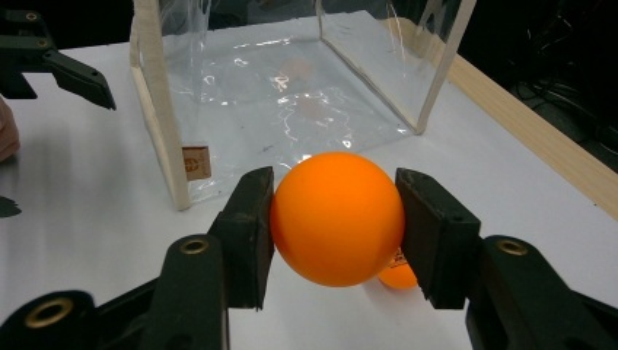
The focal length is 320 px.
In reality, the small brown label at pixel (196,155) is 1.6 cm wide.
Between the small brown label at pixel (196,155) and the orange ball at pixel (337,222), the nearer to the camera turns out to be the orange ball.
